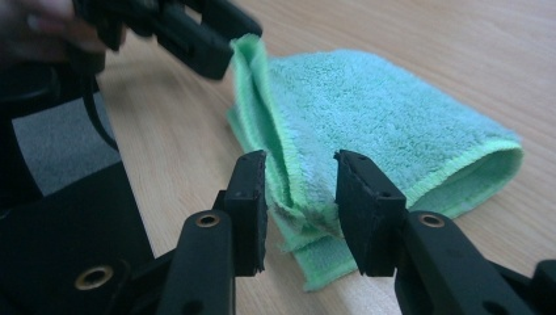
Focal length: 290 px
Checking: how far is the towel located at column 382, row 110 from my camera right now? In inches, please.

6.2

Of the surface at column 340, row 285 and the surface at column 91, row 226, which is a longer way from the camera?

surface at column 91, row 226

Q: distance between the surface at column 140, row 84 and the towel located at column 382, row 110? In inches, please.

8.6

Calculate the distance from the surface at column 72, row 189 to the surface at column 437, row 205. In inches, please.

13.1

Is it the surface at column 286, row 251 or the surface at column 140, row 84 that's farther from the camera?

surface at column 140, row 84

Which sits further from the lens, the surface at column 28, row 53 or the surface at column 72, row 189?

surface at column 72, row 189

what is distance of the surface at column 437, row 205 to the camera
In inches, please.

5.0

